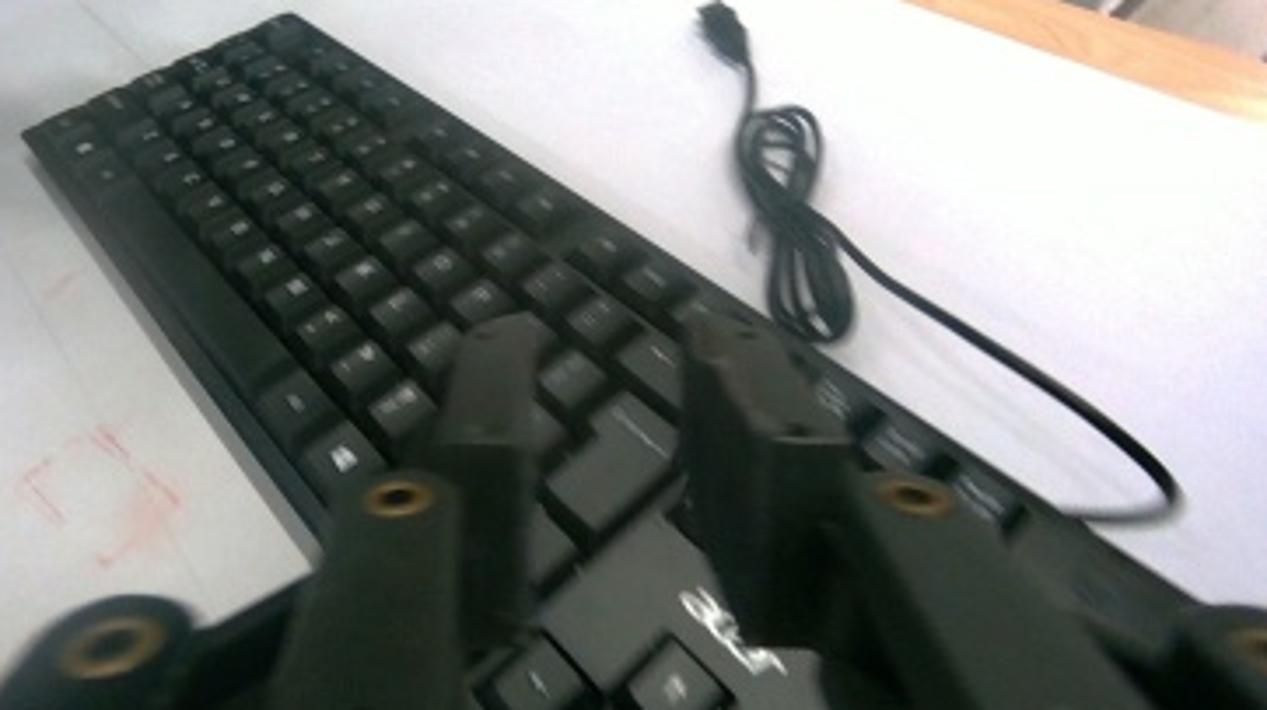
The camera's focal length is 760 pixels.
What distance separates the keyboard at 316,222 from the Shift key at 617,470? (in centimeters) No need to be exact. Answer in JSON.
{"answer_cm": 13}
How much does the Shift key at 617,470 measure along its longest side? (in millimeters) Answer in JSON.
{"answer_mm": 36}
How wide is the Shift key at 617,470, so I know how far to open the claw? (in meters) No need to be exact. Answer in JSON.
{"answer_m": 0.02}
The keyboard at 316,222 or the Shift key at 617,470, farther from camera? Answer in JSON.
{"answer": "keyboard"}
